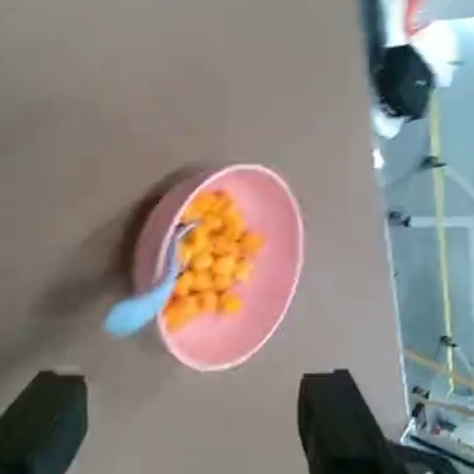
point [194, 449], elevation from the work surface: 0 centimetres
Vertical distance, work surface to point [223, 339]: 4 centimetres
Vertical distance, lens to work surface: 26 centimetres
